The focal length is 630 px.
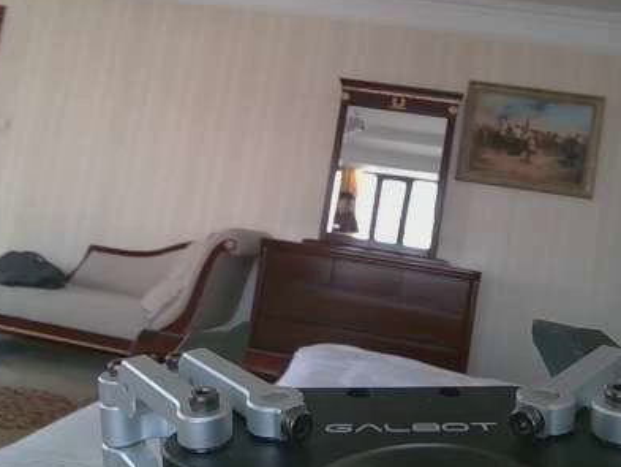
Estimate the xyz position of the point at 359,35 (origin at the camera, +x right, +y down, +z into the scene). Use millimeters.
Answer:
(299, -1212, 3730)

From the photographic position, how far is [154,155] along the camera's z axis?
3.924 m

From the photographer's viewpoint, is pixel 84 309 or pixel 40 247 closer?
pixel 84 309

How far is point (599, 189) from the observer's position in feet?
11.407

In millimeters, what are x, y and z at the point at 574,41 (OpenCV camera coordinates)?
(1561, -1132, 3509)

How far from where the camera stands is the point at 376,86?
359.5 cm

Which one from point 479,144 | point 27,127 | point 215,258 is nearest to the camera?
point 215,258

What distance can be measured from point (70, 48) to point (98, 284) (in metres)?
1.523

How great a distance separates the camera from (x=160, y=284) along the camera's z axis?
11.459 feet

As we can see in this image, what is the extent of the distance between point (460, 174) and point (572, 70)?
0.908 metres

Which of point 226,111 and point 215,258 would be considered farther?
point 226,111

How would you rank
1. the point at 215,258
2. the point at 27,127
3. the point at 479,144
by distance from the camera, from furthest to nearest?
the point at 27,127 > the point at 479,144 > the point at 215,258

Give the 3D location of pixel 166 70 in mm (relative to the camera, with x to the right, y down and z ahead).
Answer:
(-900, -1027, 3923)

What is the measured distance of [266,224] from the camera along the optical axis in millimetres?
3794

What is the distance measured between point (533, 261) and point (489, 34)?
4.521 feet

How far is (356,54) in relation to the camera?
12.243 ft

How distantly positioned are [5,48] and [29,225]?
1.167 m

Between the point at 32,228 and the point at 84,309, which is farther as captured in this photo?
the point at 32,228

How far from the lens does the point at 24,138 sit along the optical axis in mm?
4055

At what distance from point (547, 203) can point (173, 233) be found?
2.248m

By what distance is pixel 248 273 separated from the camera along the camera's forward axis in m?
3.440

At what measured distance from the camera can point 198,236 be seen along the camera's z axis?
3866mm

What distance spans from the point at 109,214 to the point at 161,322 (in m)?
1.108
